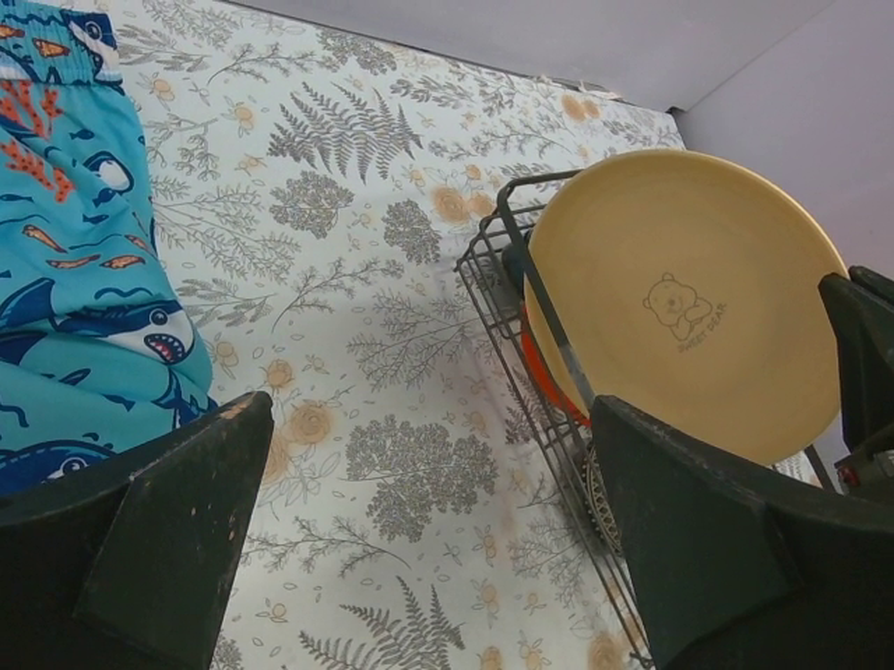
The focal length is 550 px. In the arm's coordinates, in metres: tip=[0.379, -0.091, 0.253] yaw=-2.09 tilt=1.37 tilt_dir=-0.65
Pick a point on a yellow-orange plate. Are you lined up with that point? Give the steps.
Yellow-orange plate: at (680, 265)
Going straight down, the gripper lands at: (223, 511)
Error right in the picture: about 0.170 m
Error up in the picture: about 0.118 m
Picture right, in the arm's axes = (cos(yaw), sin(yaw)) = (cos(-2.09), sin(-2.09)) = (-0.496, -0.868)
Picture up, in the arm's axes = (-sin(yaw), cos(yaw)) = (0.868, -0.496)
Move = error right * picture right + error up * picture up = 0.170 * (-0.496, -0.868) + 0.118 * (0.868, -0.496) = (0.018, -0.206) m
New position = tip + move = (0.379, -0.091) + (0.018, -0.206) = (0.397, -0.297) m
Distance to move = sqrt(0.018^2 + (-0.206)^2) = 0.207 m
Lined up (within 0.02 m)? 0.207 >= 0.02, so no
